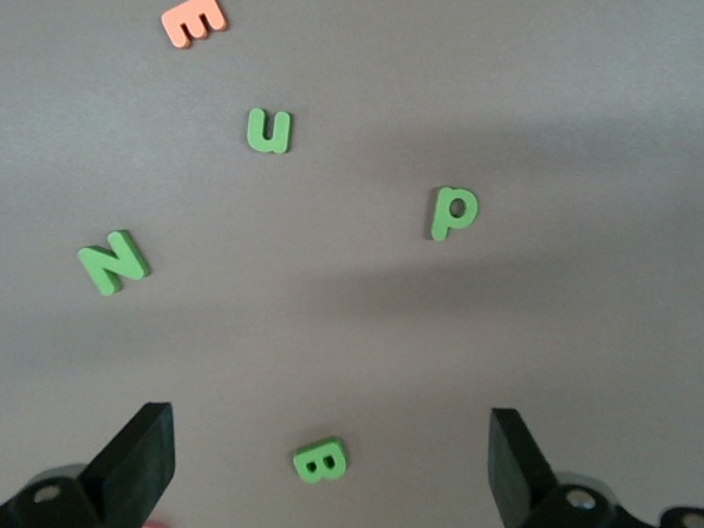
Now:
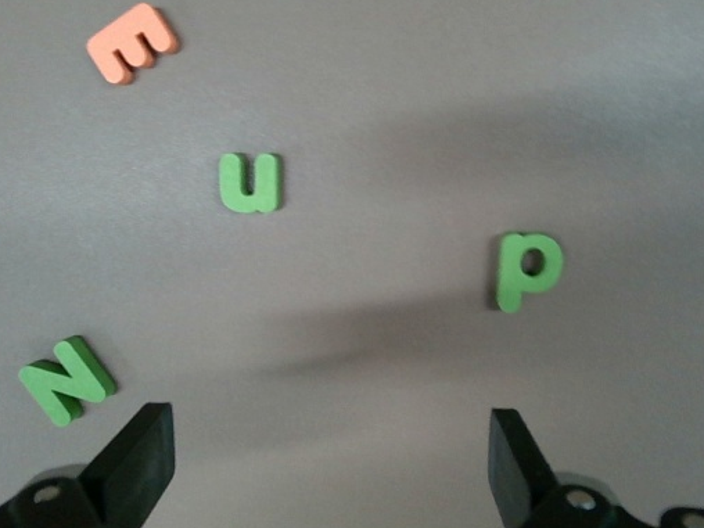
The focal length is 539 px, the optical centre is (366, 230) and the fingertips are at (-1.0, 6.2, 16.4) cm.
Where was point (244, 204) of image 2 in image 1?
[263, 146]
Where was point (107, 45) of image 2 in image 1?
[176, 19]
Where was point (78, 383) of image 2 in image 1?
[123, 263]
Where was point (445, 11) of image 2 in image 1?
[418, 29]
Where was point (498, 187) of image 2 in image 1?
[440, 155]
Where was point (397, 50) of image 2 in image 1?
[382, 51]
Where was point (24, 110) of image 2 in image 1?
[104, 57]
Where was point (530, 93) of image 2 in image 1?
[469, 94]
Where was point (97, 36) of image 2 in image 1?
[170, 12]
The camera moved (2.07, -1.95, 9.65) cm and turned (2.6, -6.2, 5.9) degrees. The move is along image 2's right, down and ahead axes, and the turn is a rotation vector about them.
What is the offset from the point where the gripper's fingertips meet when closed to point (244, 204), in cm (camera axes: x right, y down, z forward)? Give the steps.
In image 1: (263, 146)
Lens distortion: small
Corrected for the turn = (263, 146) rotated by (-2.6, 6.2, -5.9) degrees = (316, 180)
Shift in x = 316 - 244 = 72 px
Pixels from centre = 316 - 366 = -50 px
Depth = (focal length × move right - pixels from centre × move ahead) / shift = (539 × 2.07 - (-50) × 9.65) / 72 = (1115.73 - (-482.5)) / 72 = 1598.23 / 72 = 22.2 cm
Right of the camera = (x - centre x) × depth / focal length = (244 - 366) × 22.2 / 539 = -5.0 cm
Down from the camera = (y - centre y) × depth / focal length = (204 - 230) × 22.2 / 539 = -1.1 cm
Offset = (right, down, depth) - fingertips = (-5.0, -1.1, 22.2) - (-1.0, 6.2, 16.4) = (-4.0, -7.3, 5.8) cm
Between the fingers? no
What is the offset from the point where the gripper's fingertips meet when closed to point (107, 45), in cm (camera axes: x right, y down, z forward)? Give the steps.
In image 1: (176, 19)
Lens distortion: small
Corrected for the turn = (176, 19) rotated by (-2.6, 6.2, -5.9) degrees = (223, 70)
Shift in x = 223 - 107 = 116 px
Pixels from centre = 223 - 366 = -143 px
Depth = (focal length × move right - pixels from centre × move ahead) / shift = (539 × 2.07 - (-143) × 9.65) / 116 = (1115.73 - (-1379.95)) / 116 = 2495.68 / 116 = 21.5 cm
Right of the camera = (x - centre x) × depth / focal length = (107 - 366) × 21.5 / 539 = -10.3 cm
Down from the camera = (y - centre y) × depth / focal length = (45 - 230) × 21.5 / 539 = -7.4 cm
Offset = (right, down, depth) - fingertips = (-10.3, -7.4, 21.5) - (-1.0, 6.2, 16.4) = (-9.3, -13.6, 5.1) cm
Between the fingers? no
